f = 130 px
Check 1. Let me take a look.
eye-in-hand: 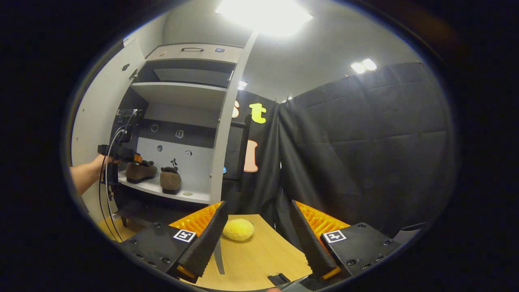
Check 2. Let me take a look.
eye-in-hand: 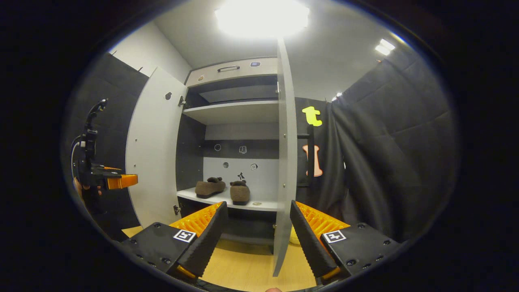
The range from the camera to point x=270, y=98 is 71.3 centimeters.
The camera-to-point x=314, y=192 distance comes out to 100.4 centimeters.
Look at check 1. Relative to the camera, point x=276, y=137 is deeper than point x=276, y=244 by 80.6 centimeters.
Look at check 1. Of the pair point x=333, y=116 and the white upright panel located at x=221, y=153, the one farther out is point x=333, y=116.
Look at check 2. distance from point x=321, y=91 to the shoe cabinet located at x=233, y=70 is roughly 128.6 centimeters
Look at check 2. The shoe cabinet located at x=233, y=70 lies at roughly 51.3 centimeters from the camera.
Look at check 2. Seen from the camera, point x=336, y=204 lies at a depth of 94.8 centimeters.
